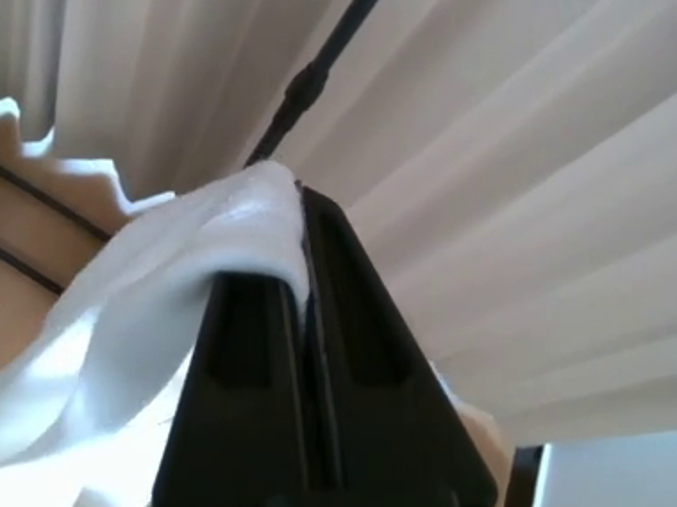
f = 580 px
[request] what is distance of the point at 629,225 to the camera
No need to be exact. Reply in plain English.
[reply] Roughly 91cm from the viewpoint.
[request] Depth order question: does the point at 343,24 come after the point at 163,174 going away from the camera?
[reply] No.
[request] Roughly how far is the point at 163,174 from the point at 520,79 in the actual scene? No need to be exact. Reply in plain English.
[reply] Approximately 80cm.
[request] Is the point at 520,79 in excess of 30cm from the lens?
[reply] Yes.
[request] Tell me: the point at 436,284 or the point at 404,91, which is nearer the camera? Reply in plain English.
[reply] It looks like the point at 404,91 is nearer.
